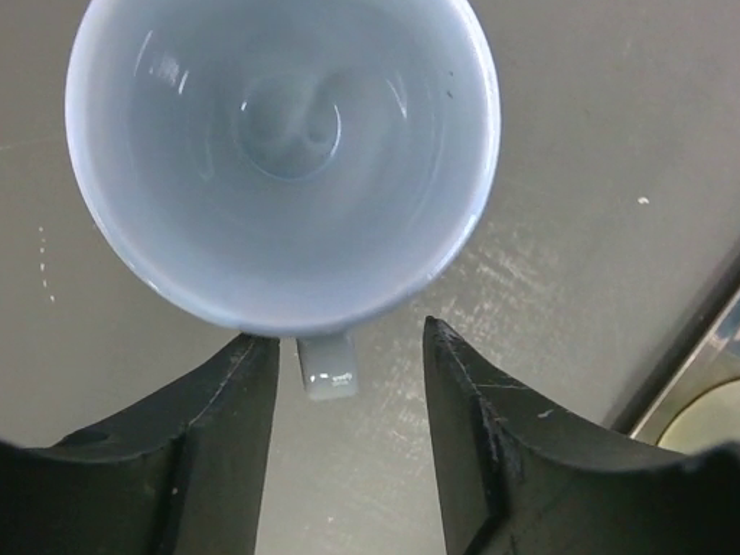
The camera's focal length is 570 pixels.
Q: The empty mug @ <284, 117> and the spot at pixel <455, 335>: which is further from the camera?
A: the empty mug @ <284, 117>
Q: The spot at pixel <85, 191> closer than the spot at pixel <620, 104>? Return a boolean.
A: true
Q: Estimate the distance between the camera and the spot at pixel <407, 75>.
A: ~126 mm
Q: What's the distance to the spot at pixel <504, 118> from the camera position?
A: ~212 mm
